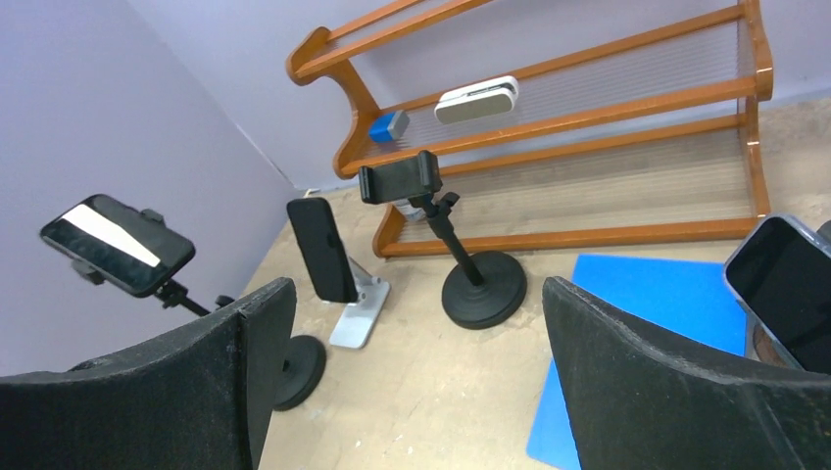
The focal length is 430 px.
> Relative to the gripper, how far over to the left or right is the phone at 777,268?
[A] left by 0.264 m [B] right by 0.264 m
B
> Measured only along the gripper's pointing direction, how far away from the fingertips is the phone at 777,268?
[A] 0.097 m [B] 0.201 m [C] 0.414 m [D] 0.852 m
A
